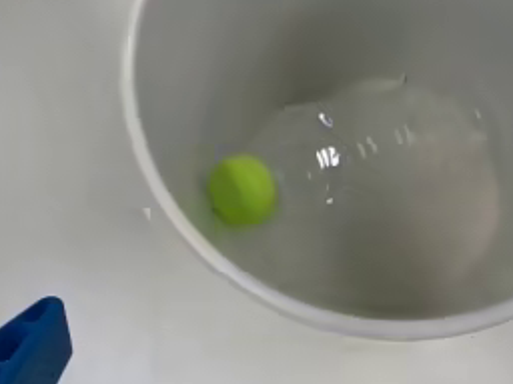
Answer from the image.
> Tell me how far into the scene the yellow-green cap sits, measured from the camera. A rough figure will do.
13 inches.
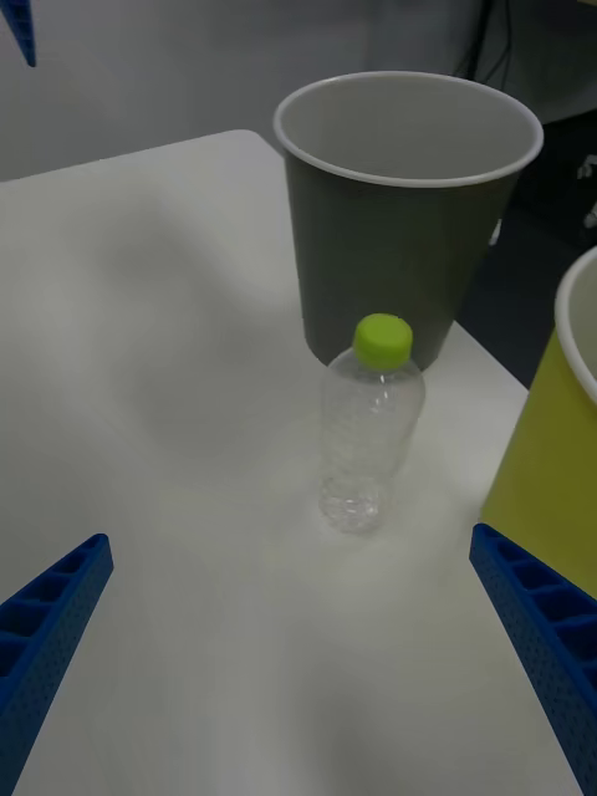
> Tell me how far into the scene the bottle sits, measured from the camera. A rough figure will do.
11 inches.
